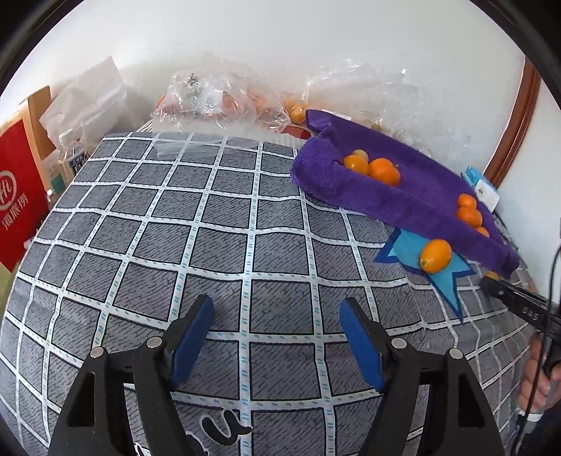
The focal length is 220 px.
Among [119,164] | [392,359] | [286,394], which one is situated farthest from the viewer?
[119,164]

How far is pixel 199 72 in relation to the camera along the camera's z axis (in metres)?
0.239

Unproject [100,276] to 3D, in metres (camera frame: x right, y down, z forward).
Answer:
(-0.114, 0.021, 0.103)

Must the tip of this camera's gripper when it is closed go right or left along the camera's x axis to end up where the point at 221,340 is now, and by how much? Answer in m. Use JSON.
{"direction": "left", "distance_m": 0.029}

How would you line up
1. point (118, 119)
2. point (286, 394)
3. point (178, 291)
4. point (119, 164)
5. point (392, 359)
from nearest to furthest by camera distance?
point (392, 359) < point (286, 394) < point (178, 291) < point (119, 164) < point (118, 119)

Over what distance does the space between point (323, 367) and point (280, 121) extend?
0.245 meters

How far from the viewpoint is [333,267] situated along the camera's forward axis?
0.149 meters

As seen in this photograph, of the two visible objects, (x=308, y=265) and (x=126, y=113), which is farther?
(x=126, y=113)

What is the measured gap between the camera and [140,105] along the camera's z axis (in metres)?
0.368

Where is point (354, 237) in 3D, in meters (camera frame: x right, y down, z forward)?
(0.066, -0.005, 0.175)

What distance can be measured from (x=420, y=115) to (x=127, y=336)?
22.55 inches

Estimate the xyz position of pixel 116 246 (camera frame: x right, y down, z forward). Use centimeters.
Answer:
(-11.4, 0.2, 12.3)

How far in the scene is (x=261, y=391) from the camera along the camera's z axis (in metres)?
0.089

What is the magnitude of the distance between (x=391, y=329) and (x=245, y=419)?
0.106 meters

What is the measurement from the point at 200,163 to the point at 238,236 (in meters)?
0.103

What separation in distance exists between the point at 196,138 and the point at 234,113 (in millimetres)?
65

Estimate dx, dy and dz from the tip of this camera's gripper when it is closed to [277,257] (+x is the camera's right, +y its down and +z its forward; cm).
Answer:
(0.0, -2.5, 1.4)

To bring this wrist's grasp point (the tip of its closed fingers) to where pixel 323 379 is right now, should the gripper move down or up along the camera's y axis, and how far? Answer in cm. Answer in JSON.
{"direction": "down", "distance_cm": 3.8}

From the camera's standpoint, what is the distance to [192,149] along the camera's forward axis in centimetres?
20.7

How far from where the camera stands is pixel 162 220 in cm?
14.8

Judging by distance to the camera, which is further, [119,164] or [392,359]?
[119,164]

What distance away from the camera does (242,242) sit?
0.149 meters

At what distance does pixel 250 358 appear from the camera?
0.328ft

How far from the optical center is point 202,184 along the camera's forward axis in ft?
0.594

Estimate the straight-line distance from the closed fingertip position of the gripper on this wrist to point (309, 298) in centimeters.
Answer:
2.0

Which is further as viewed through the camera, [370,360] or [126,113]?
[126,113]

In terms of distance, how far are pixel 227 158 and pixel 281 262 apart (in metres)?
0.135
